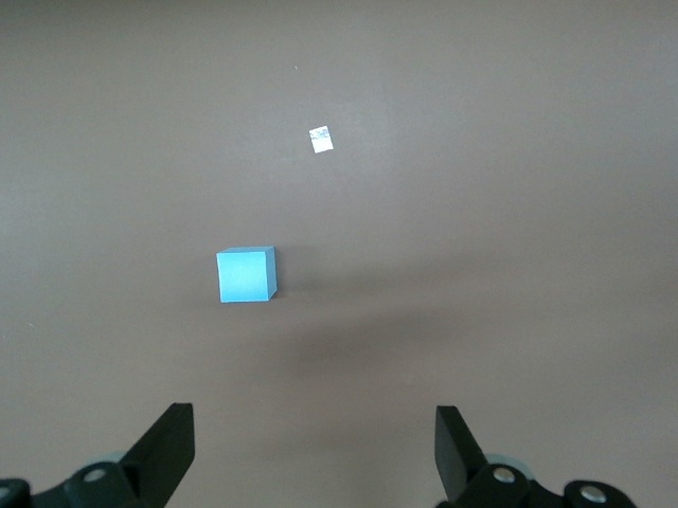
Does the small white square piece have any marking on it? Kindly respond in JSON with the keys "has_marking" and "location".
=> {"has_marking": true, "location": "upper part"}
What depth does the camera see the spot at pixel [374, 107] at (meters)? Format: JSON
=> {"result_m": 0.516}
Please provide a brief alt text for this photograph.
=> Blue block and small white tag before a gripper
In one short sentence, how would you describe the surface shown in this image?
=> It is a plain, smooth, greyish-brown surface with soft shadows.
